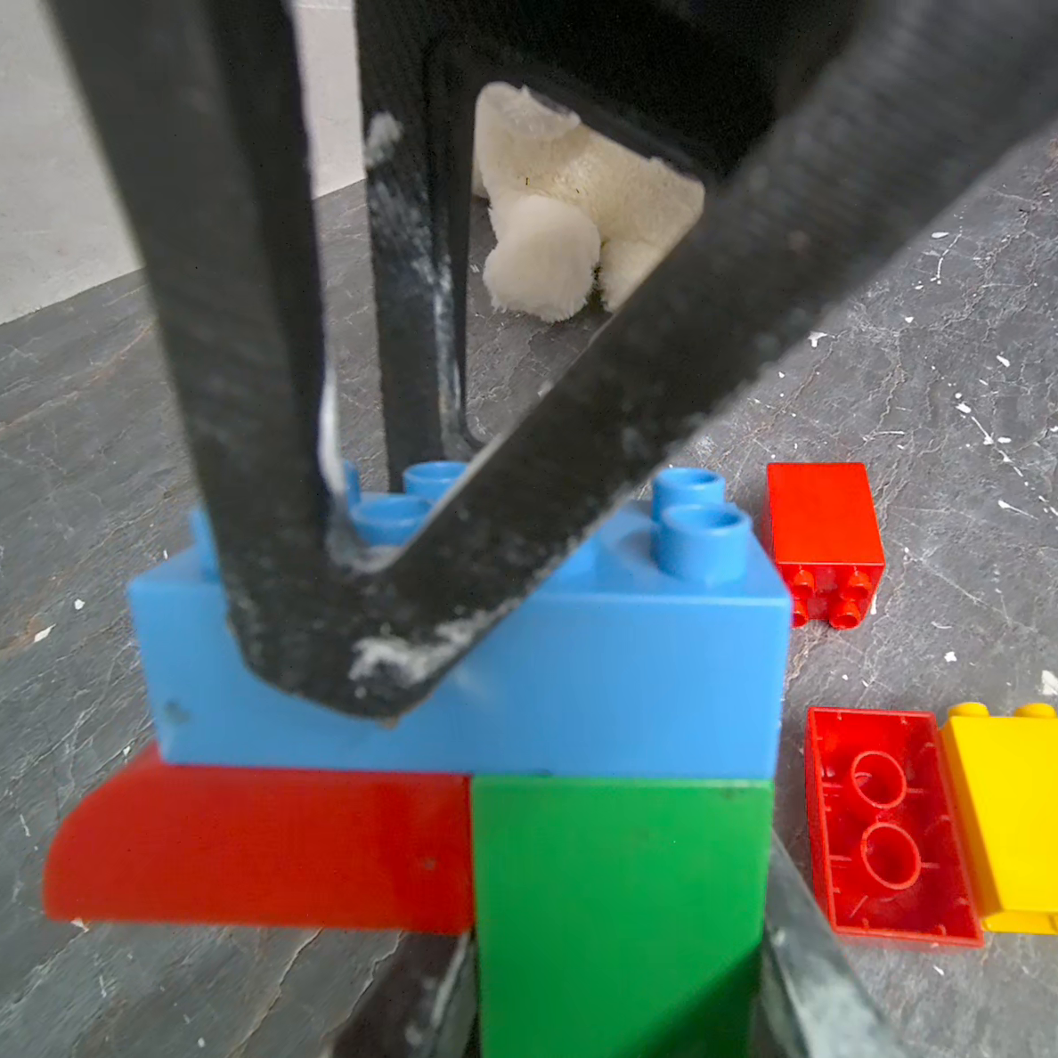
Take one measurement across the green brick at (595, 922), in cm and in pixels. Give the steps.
Actual span: about 3.1 cm
Edges: (477, 922), (761, 922)
Span in pixels = 761 - 477 = 284 px
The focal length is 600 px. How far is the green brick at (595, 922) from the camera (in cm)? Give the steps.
Depth = focal length * actual span / span in pixels = 600 * 3.1 / 284 = 6.5 cm
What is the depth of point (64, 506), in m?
0.274
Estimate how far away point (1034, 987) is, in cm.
14.1
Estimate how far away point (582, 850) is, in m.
0.062
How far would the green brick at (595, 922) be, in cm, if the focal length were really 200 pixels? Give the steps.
Depth = focal length * actual span / span in pixels = 200 * 3.1 / 284 = 2.2 cm
